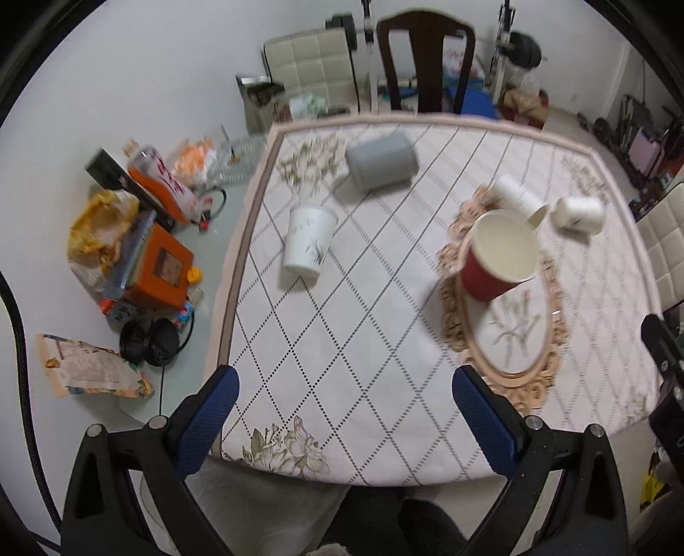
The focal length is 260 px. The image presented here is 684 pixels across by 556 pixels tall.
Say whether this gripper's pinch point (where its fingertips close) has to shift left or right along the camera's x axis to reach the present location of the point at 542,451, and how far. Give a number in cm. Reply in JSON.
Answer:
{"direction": "right", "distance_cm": 6.0}

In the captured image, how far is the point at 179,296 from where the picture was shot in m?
0.388

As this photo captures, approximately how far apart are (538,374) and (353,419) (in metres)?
0.261

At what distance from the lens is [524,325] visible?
0.993 feet

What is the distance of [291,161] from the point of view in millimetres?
484

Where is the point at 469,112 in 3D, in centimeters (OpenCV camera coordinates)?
(75.9, -107.9, 118.8)

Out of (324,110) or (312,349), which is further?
(324,110)

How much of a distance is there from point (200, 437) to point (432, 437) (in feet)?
0.943

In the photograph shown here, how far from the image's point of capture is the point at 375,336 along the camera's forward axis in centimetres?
33.3

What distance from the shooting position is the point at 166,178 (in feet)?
1.208

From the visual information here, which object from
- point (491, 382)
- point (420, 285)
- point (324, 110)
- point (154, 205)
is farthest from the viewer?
point (324, 110)

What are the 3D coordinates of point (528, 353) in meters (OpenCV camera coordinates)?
(0.252, 0.087, 0.288)

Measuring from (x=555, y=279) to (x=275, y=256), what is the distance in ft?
1.480

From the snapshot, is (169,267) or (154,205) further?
(154,205)

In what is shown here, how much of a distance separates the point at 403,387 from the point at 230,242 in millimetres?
364

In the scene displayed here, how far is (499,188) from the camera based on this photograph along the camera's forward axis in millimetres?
339

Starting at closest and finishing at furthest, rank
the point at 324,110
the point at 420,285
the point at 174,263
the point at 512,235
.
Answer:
the point at 512,235 < the point at 420,285 < the point at 174,263 < the point at 324,110

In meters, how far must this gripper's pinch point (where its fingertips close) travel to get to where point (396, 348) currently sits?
0.208

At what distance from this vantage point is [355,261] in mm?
377

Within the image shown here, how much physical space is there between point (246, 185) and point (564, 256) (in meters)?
0.618

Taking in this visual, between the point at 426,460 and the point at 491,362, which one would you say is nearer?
the point at 426,460

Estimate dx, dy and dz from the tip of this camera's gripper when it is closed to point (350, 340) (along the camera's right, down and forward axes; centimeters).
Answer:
(0.8, 3.0, 20.6)

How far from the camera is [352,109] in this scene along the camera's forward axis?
3.339ft

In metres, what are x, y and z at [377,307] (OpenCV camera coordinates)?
(0.044, 0.023, 0.348)

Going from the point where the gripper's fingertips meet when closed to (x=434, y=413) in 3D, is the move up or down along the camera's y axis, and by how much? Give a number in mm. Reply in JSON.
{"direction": "down", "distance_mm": 117}

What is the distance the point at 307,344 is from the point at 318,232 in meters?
0.150

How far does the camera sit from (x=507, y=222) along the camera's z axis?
247mm
